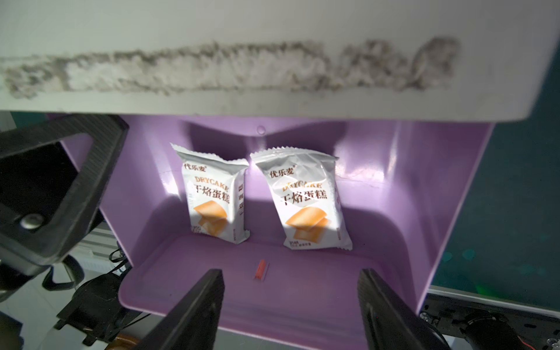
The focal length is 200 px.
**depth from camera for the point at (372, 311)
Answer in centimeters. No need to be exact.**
approx. 9 cm

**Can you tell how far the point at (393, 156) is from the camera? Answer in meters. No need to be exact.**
approx. 0.14 m

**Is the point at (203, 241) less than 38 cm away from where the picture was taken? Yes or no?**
yes

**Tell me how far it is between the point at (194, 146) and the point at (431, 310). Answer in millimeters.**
approx. 423 mm

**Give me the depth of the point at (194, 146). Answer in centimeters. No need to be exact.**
approx. 17 cm

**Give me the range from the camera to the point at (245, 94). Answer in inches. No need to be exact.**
approx. 2 in

